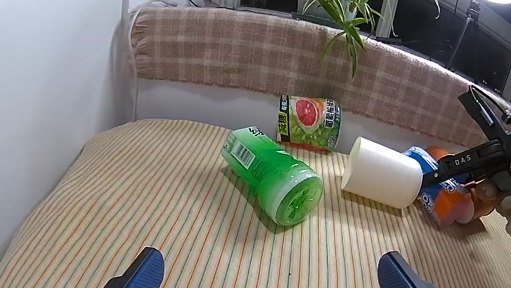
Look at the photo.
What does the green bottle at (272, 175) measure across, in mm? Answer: Looks like 55 millimeters.
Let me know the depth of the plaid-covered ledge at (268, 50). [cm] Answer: 38.0 centimeters from the camera.
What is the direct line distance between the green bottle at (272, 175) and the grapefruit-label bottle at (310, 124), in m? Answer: ~0.157 meters
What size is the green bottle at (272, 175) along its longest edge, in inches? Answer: Around 5.2 inches, longest side.
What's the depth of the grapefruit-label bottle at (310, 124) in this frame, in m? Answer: About 0.377 meters.
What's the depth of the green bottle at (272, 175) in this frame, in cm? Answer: The green bottle at (272, 175) sits about 25.3 centimeters away.
